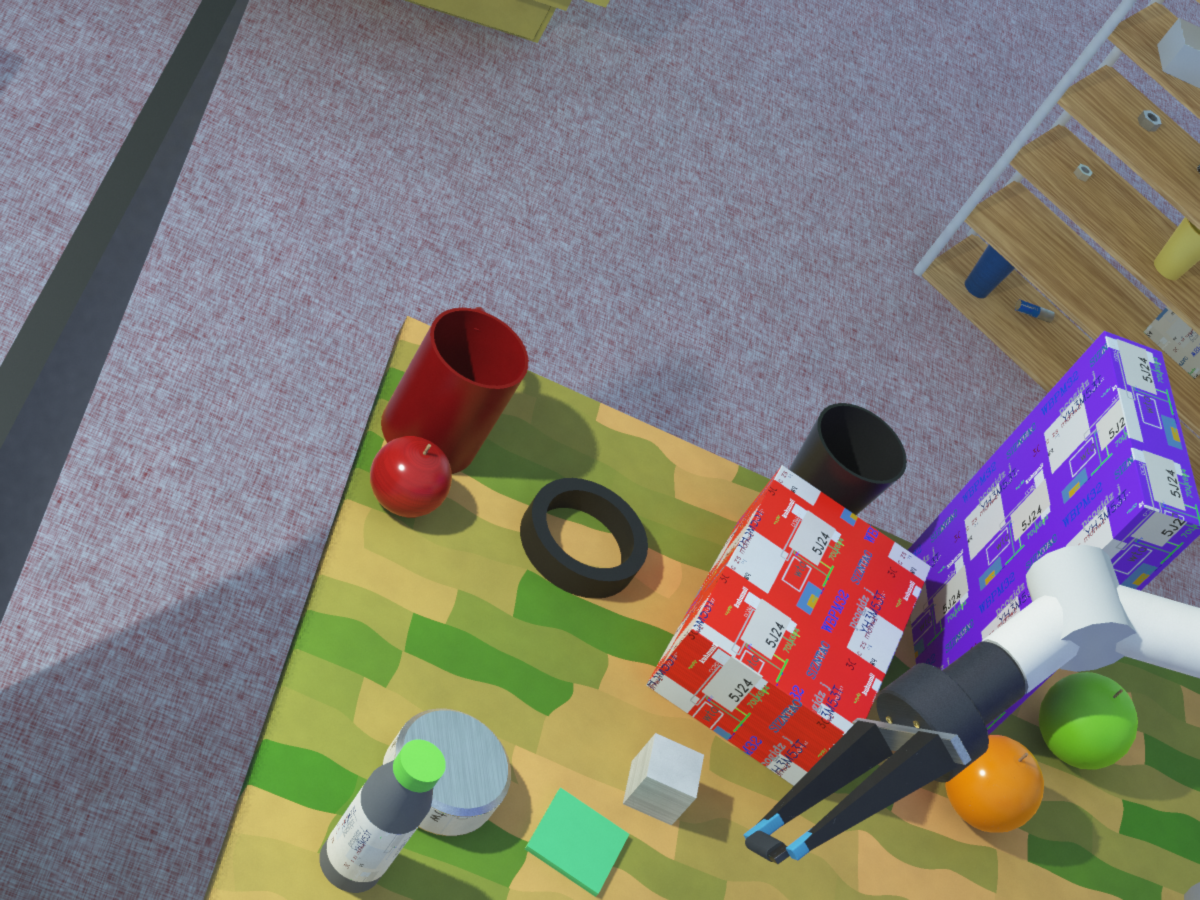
range the box at <1061, 495> to the cube at <663, 779> (meters) = 0.39
direct distance the bottle at <382, 818>–the spot at <805, 537> (meters) = 0.49
the box at <1061, 495> depth value (meters) = 1.56
distance from the spot at <923, 537> to the spot at <900, 526> (meters) = 1.38
greater camera distance (the bottle at <382, 818>, the spot at <482, 662>) = spot at <482, 662>
the spot at <900, 526> depth (from camera) (meters) = 3.12
measured depth of the cube at <663, 779> (meters) = 1.45
depth at the spot at <923, 537> (meters) = 1.75
